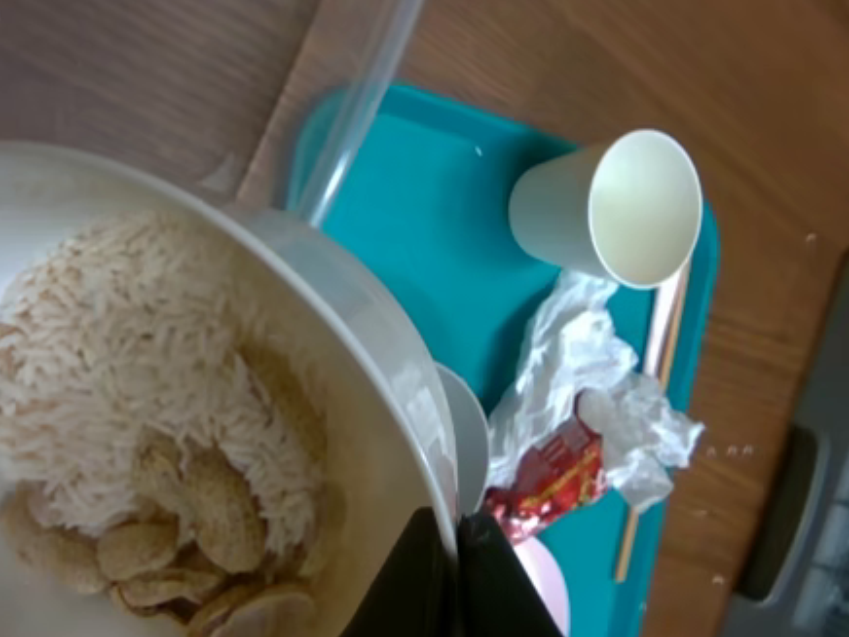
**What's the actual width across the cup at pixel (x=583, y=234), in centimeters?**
I'd put it at 9.8 cm.

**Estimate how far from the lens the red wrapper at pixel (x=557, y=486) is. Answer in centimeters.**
Looks like 35.0 cm.

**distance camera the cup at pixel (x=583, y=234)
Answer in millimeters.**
306 mm from the camera.

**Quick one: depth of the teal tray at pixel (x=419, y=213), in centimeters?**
The teal tray at pixel (x=419, y=213) sits about 34.2 cm away.

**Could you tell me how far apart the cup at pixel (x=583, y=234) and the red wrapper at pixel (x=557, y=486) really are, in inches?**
My estimate is 5.5 in.

